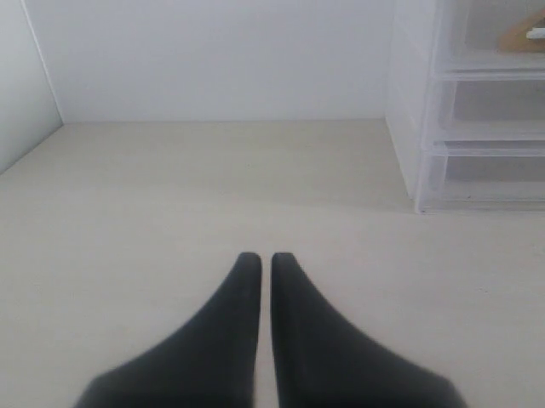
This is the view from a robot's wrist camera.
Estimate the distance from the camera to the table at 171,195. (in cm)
49.7 centimetres
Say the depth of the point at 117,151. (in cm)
60.5 centimetres
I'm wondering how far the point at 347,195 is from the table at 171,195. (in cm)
20.5 centimetres
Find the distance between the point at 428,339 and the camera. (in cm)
31.3 centimetres
